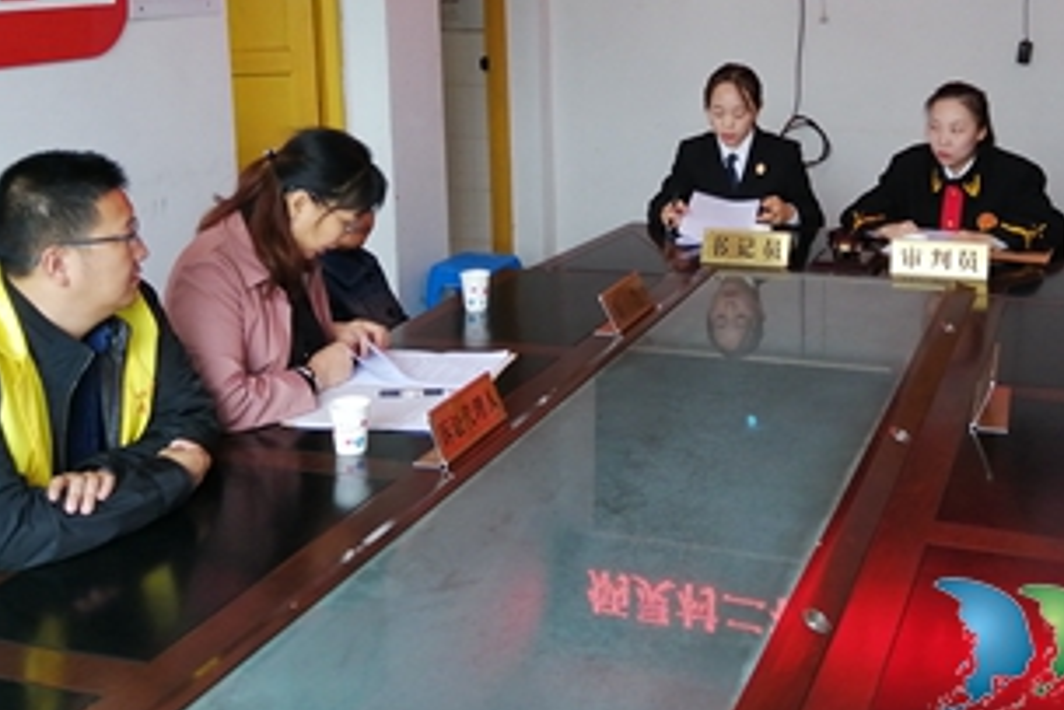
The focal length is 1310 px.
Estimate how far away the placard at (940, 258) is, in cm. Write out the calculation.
Endpoints: (888, 254), (990, 261)
Real size ≈ 25.5 cm
Size in the image = √((990 − 888)² + (261 − 254)²) = 102 px
Depth = focal length × real size ÷ size in the image = 1310 × 25.5 ÷ 102 = 327.5 cm
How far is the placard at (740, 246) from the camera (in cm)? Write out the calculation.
Endpoints: (700, 245), (792, 250)
Real size ≈ 24.3 cm
Size in the image = √((792 − 700)² + (250 − 245)²) = 92 px
Depth = focal length × real size ÷ size in the image = 1310 × 24.3 ÷ 92 = 346.0 cm
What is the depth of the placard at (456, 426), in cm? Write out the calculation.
Endpoints: (415, 466), (500, 395)
Real size ≈ 18.7 cm
Size in the image = √((500 − 415)² + (466 − 395)²) = 111 px
Depth = focal length × real size ÷ size in the image = 1310 × 18.7 ÷ 111 = 220.7 cm
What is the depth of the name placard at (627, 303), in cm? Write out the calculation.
Endpoints: (598, 330), (649, 292)
Real size ≈ 14.3 cm
Size in the image = √((649 − 598)² + (330 − 292)²) = 64 px
Depth = focal length × real size ÷ size in the image = 1310 × 14.3 ÷ 64 = 292.7 cm
